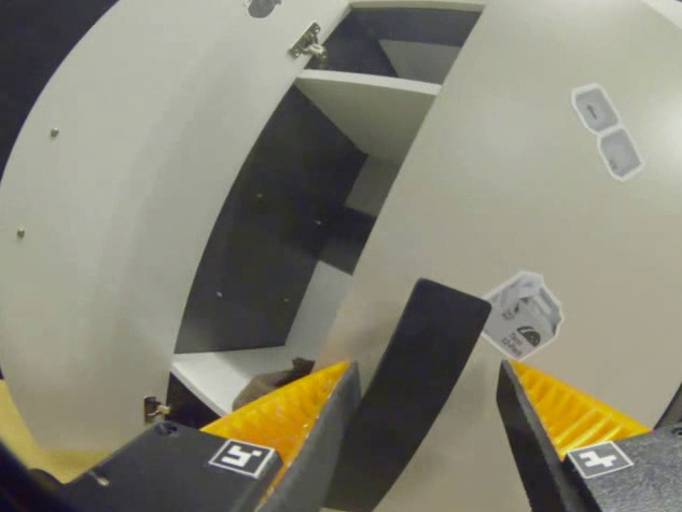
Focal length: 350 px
Along the viewing direction, how far away is the surface at (134, 176), in mm?
Answer:
285 mm
Tell me which of the surface at (213, 361) and the surface at (263, 425) is more distant from the lens.
Answer:
the surface at (213, 361)
Please verify whether the lens is less than 100 mm from the surface at (539, 246). Reply YES or NO.
Answer:
NO
Estimate depth: the surface at (543, 234). (in mm)
Answer:
169 mm
Guess how far the surface at (269, 315) is from the lens. (in mm)
Answer:
578 mm
Is the gap between the camera and the surface at (474, 233) smaller than 400 mm? Reply YES or NO.
Answer:
YES
